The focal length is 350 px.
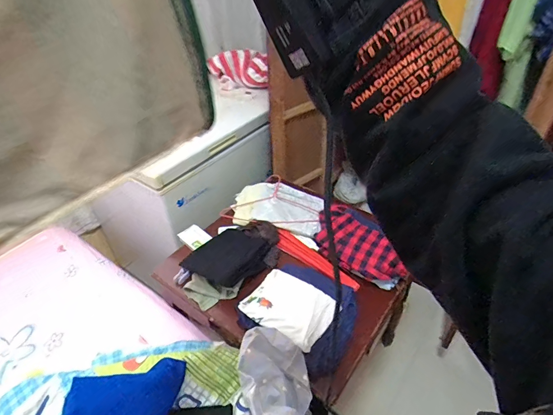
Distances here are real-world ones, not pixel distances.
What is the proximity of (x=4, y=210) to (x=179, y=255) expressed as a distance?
89.5 cm

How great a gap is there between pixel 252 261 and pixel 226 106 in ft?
2.814

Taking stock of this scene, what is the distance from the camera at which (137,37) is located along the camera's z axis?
0.918 ft

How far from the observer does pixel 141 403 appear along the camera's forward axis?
0.807 m

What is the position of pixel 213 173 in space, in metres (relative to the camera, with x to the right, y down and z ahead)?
(-0.246, -0.132, 1.362)

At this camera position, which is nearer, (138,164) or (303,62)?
(303,62)

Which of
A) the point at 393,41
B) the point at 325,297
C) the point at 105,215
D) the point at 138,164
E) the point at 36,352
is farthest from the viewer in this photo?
the point at 105,215

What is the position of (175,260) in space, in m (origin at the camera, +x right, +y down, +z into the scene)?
(-0.320, 0.166, 1.108)

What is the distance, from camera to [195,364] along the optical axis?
84.6cm

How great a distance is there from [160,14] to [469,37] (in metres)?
1.292

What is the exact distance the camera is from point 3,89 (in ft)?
0.765

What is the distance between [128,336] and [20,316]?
1.381 feet

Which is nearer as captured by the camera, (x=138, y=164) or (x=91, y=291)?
(x=138, y=164)

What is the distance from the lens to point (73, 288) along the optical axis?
4.124 feet

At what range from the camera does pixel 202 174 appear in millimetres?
1341

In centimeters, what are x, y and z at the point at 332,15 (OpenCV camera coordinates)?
(3.8, -13.1, 23.9)

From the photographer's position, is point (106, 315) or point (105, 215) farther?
point (105, 215)

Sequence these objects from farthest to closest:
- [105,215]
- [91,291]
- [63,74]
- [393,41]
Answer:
[105,215], [91,291], [63,74], [393,41]

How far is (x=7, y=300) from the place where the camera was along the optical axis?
3.970 feet

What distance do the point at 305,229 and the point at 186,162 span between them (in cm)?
54.1

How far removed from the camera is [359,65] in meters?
0.239

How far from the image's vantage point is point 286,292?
3.149 ft

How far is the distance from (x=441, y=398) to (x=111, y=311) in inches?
52.88
